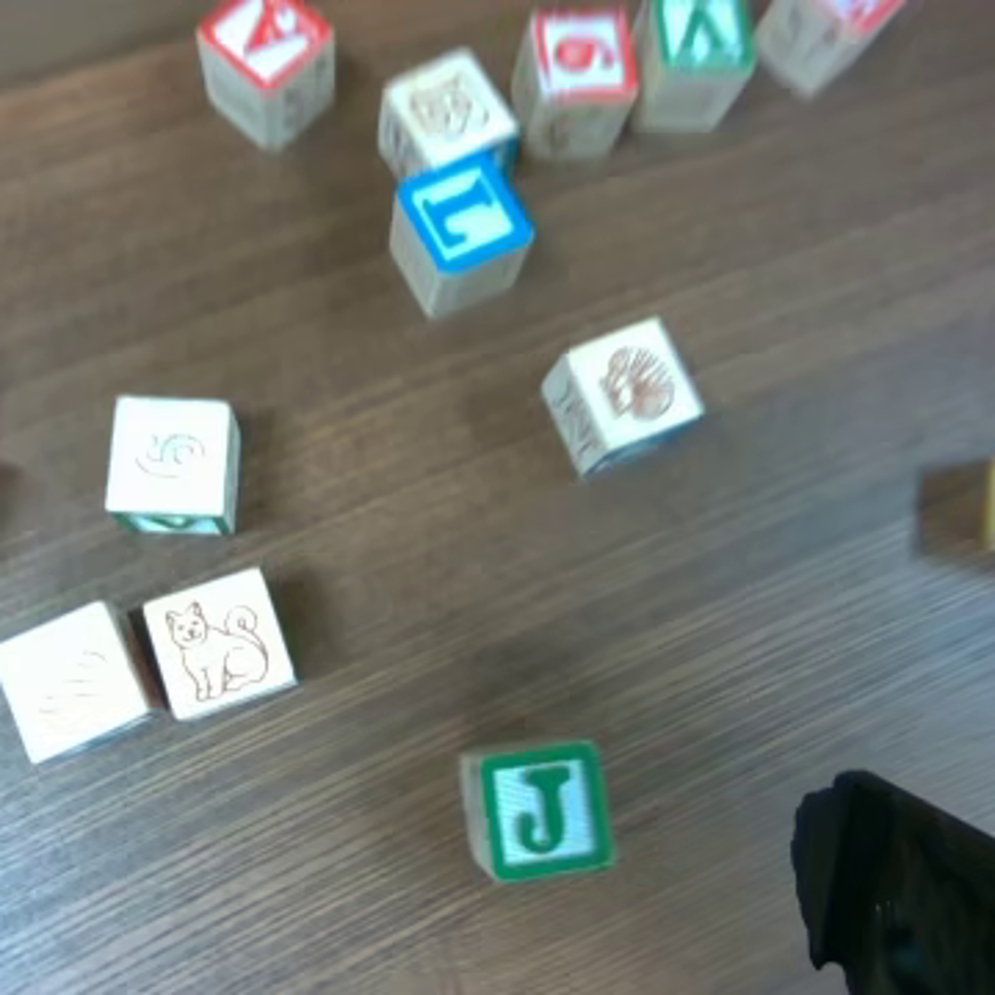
[request] Gripper needs to go left or right to reach the green-faced cube near (532, 786)?
[reply] right
[request] How far is it, along the gripper's heading, from the fingertips to the green-faced cube near (532, 786)? Use centimetres. Number only.
[reply] 9.4
